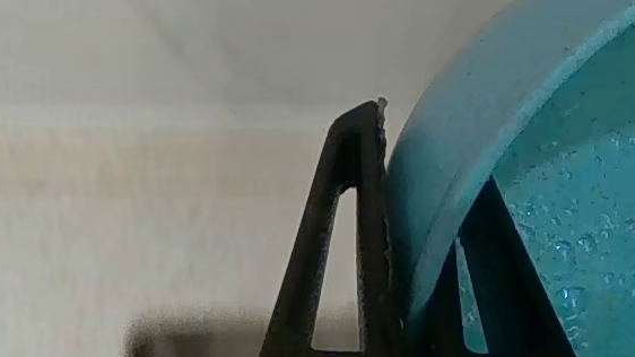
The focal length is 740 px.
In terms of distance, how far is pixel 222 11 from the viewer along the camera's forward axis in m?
0.41

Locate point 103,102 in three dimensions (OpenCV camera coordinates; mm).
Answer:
(-130, -46, 448)

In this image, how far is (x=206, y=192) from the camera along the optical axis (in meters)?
0.47

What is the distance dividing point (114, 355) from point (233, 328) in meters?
0.06

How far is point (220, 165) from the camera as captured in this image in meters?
0.46

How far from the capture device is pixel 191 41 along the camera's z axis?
1.388ft

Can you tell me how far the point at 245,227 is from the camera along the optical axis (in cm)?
44.8

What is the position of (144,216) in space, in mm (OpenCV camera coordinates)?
(-105, 23, 449)

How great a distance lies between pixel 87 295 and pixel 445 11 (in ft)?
0.83

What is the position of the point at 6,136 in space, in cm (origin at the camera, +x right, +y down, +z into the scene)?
(-19.2, -2.6, 45.4)

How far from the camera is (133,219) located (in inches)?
17.61

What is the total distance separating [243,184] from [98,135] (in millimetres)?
94

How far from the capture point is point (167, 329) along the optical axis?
392 mm

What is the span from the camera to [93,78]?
1.436ft

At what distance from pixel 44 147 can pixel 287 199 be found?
0.15 meters

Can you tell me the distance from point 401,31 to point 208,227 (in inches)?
6.42

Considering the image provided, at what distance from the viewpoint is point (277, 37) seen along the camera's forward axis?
42.3 centimetres
